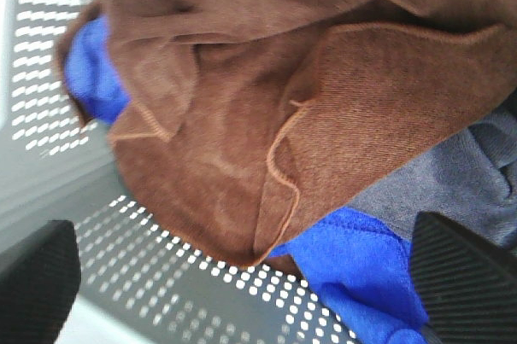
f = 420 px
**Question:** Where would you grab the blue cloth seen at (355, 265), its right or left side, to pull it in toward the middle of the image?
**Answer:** Left.

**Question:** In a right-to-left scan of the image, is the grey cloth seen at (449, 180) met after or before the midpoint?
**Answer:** Before.

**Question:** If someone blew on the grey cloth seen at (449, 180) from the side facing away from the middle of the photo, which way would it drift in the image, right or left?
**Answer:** Left.

